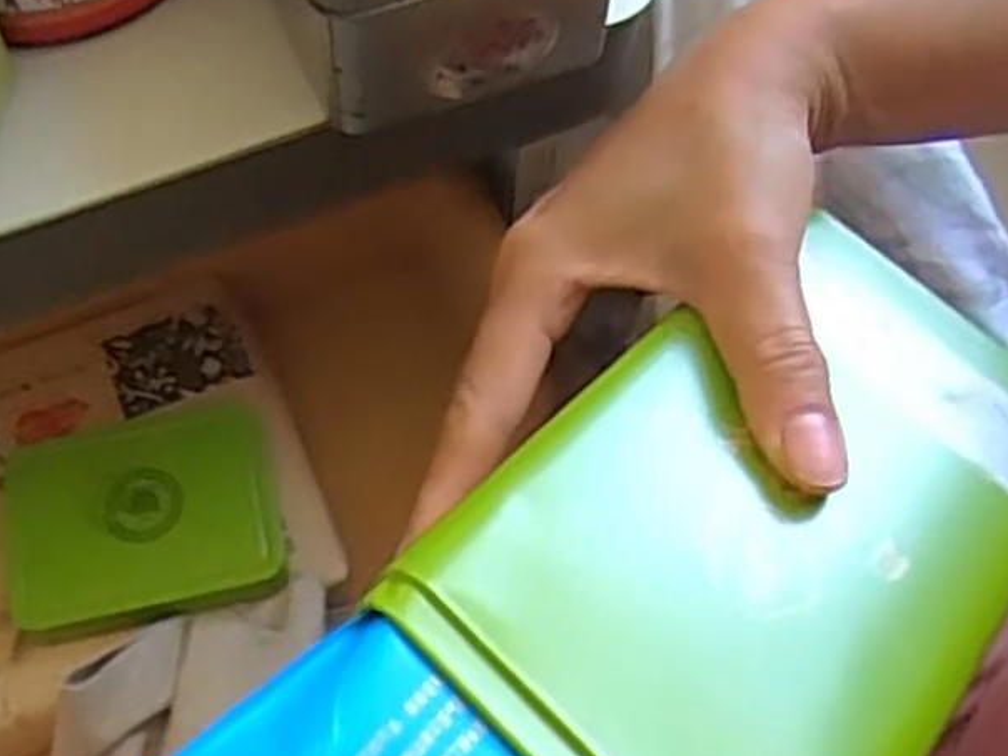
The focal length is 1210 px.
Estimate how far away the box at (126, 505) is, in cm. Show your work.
Edge pixels: (0, 550), (278, 485)
Real span ≈ 10.6 cm
Span in pixels = √((278 - 0)² + (550 - 485)²) = 285 px
Distance = focal length × real span / span in pixels = 1210 × 10.6 / 285 = 45.0 cm
